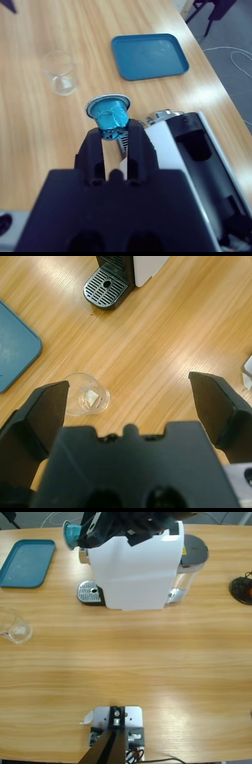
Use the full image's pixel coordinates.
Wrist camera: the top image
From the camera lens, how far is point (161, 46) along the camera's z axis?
55.6 cm

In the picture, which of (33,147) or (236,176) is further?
(236,176)

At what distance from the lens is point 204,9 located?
6.953ft

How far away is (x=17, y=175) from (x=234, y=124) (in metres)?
0.605

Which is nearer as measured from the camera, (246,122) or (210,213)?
(210,213)

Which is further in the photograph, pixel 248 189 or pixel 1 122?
pixel 248 189

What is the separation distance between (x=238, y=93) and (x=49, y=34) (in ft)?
5.925

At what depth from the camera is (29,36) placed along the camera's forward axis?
46.2cm

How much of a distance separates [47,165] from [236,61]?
2.235m

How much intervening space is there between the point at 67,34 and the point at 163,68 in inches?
12.65

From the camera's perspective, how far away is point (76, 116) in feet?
1.309

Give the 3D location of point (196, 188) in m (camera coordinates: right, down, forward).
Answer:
(0.074, 0.066, 0.168)

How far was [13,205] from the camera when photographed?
11.65 inches

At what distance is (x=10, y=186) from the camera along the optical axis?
1.009ft

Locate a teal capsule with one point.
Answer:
[109, 116]

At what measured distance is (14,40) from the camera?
0.445 metres

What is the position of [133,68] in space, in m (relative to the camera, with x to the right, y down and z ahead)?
(0.021, -0.176, 0.494)

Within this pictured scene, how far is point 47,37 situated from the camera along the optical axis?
47.3cm
